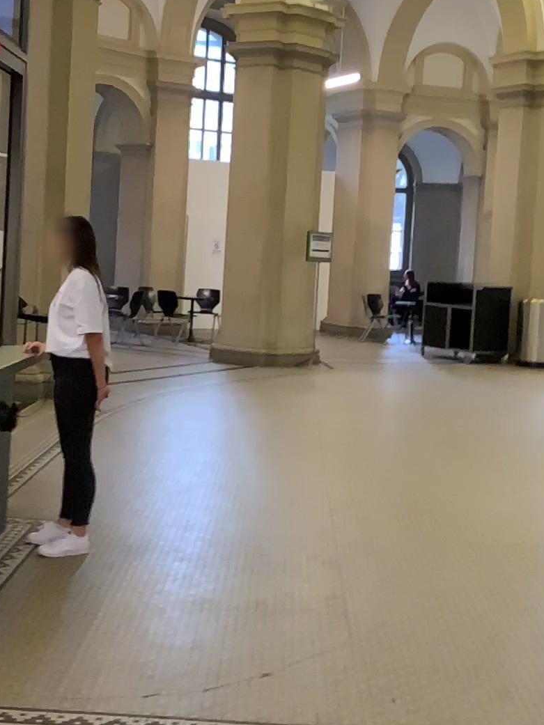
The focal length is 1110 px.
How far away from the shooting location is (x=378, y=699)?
3.98 meters

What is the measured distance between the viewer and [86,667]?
4.11 meters

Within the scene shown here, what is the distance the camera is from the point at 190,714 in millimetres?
3764

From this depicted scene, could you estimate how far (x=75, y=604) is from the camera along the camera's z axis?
15.5 feet

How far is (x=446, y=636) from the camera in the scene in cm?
460
